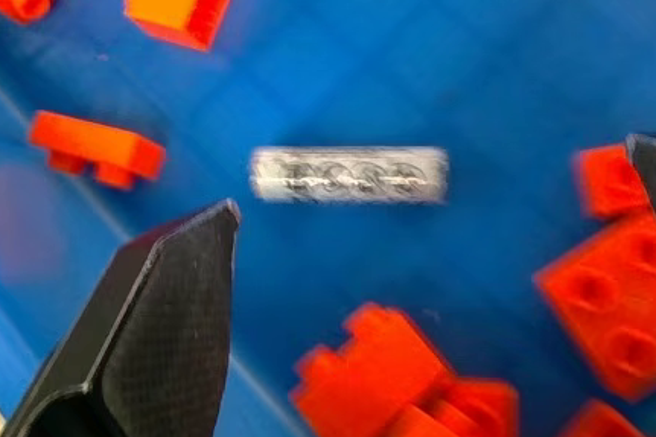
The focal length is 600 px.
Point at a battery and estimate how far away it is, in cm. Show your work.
Pixel: (349, 177)
Edges: (250, 175), (448, 175)
Size in the image = 448 − 250 = 198 px
Real size ≈ 4.8 cm
Depth = focal length × real size / size in the image = 600 × 4.8 / 198 = 14.5 cm
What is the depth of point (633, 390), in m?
0.126
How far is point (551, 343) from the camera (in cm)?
13.8
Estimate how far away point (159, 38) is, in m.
0.172
